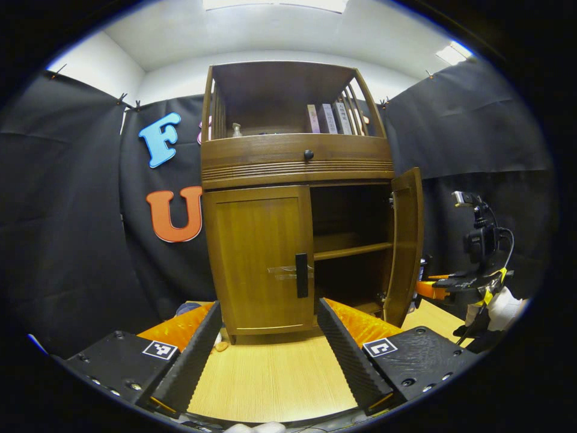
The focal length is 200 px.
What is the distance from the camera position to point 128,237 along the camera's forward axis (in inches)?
28.97

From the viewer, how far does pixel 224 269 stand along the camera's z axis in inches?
18.11

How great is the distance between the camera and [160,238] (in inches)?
31.65

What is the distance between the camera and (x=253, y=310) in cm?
48.6

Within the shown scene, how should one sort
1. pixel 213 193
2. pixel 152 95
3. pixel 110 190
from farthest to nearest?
pixel 152 95 > pixel 110 190 > pixel 213 193

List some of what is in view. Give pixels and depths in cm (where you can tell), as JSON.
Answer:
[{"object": "tabletop", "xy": [274, 379]}, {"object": "inner shelf", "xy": [351, 249], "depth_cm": 52.9}]

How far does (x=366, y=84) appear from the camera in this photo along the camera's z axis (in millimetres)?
509

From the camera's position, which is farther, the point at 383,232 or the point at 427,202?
the point at 427,202

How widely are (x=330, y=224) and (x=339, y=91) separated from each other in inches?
27.16

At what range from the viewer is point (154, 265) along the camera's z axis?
2.631 feet

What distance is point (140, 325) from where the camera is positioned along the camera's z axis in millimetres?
609

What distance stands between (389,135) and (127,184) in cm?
163.8

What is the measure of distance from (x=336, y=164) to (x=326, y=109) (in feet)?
1.287

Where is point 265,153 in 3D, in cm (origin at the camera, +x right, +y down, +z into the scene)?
(-5.5, -18.0, 45.4)

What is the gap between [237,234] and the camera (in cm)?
45.5

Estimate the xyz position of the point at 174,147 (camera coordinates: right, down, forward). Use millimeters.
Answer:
(-579, -415, 808)

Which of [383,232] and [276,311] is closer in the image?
[276,311]

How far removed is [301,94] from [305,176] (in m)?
0.544
